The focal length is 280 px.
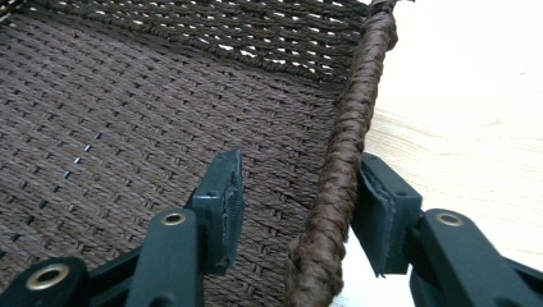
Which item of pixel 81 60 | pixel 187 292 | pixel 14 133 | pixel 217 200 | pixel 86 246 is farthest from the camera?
pixel 81 60

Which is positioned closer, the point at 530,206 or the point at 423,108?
the point at 530,206

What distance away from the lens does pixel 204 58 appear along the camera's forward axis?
247mm

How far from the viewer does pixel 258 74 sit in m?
0.234

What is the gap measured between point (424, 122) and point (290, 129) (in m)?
0.110

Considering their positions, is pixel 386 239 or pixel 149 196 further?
pixel 149 196

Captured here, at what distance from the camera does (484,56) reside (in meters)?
0.256

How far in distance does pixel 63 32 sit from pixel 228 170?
287mm

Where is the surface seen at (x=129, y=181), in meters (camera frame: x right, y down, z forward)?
(-0.097, 0.019, 0.190)

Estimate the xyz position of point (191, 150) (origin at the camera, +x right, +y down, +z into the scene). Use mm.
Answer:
(-57, -2, 199)

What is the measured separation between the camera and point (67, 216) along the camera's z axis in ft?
0.586

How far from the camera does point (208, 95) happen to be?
0.226 metres

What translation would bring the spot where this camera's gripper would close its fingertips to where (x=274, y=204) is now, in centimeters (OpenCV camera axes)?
(-0.6, 2.6, 6.4)

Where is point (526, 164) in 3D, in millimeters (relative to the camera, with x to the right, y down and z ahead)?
(184, 8, 199)

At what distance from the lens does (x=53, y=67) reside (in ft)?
0.810

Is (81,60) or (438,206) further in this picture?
(81,60)

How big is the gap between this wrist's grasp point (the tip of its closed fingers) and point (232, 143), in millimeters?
96

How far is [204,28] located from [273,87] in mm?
82

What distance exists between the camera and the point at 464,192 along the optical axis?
0.623 ft

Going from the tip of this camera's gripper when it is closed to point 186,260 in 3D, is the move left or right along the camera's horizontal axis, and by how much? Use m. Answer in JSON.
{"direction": "left", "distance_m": 0.026}

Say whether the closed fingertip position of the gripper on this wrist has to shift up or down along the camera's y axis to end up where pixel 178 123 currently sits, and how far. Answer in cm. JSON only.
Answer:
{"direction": "up", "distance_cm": 2.9}

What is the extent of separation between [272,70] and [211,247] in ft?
0.619

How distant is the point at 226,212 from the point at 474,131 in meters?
0.222

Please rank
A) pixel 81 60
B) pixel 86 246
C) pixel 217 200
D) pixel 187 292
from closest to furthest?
pixel 187 292
pixel 217 200
pixel 86 246
pixel 81 60

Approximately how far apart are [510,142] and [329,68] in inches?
5.79

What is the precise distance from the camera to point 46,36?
0.263 metres

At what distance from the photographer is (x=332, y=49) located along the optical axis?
0.207m
